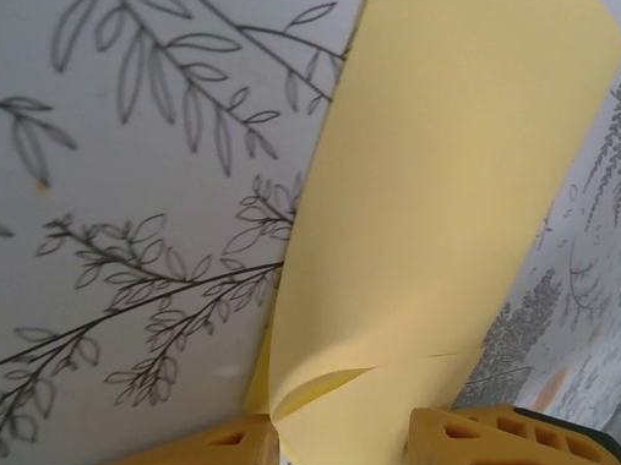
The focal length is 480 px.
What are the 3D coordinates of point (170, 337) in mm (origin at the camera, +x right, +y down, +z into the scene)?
(-21, 16, 74)

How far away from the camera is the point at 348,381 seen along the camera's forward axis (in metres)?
0.11

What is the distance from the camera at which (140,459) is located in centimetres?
7.2

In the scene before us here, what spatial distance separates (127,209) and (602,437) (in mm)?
177

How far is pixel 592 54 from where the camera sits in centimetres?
13.2

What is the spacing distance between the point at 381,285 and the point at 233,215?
44 mm

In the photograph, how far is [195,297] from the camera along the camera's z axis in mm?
74

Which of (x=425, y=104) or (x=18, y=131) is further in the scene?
(x=425, y=104)

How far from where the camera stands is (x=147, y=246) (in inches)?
2.58

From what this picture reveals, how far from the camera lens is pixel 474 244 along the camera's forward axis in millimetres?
127

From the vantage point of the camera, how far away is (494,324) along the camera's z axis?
0.16 meters

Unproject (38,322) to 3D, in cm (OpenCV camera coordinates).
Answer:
(-3.3, 1.1, 6.0)

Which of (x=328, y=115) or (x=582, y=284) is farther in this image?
(x=582, y=284)

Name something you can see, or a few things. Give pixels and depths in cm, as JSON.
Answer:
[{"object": "sheet", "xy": [437, 207], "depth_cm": 10.8}]

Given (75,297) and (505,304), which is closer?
(75,297)

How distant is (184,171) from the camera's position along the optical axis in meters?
0.07

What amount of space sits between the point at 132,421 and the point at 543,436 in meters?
0.14

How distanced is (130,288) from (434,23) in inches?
2.63
